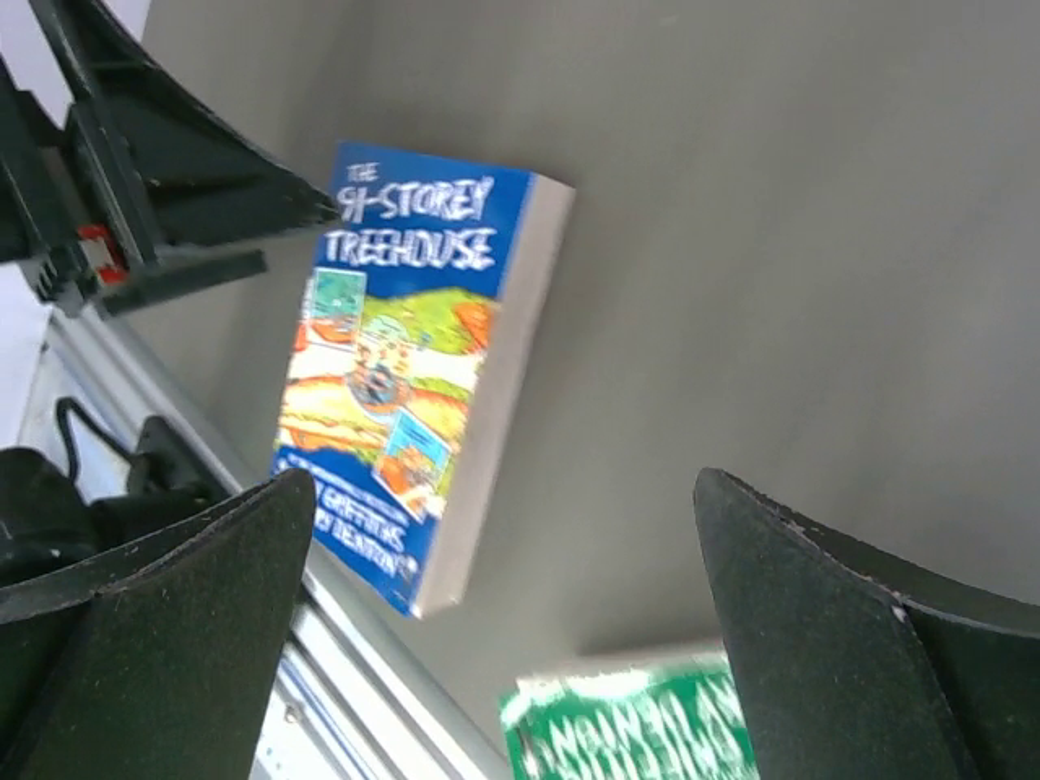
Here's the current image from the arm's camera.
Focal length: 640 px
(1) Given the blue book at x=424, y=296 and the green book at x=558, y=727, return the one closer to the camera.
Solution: The green book.
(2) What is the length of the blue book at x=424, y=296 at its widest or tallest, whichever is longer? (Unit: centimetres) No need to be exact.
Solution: 19 centimetres.
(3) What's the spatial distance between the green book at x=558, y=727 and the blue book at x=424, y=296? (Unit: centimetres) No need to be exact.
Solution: 18 centimetres.
